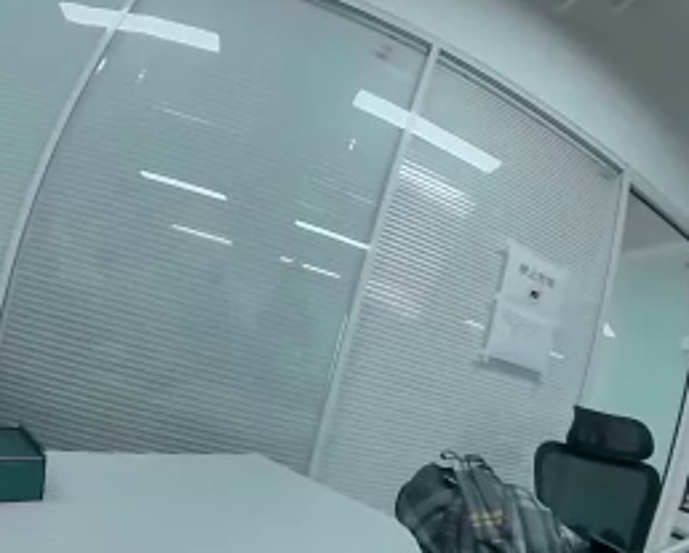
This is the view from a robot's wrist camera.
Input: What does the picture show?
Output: A tilted view of an office with a white table, a dark mesh chair, a dark bag-like item, and glass partitions with blinds.
Input: depth of pixel (300, 361)
Roughly is fine.
Output: 1.2m
Input: Report the depth value at pixel (198, 118). Roughly is fine.
Output: 1.3m
Input: quick q: pixel (575, 324) farther from cam than pixel (46, 353)?
Output: Yep
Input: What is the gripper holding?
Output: No gripper is visible, and nothing is seen being held.
Input: Which is nearer in depth, the backpack at (484, 516) or pixel (524, 450)?
Output: The backpack at (484, 516)
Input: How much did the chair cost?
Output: Can't tell from the photo.
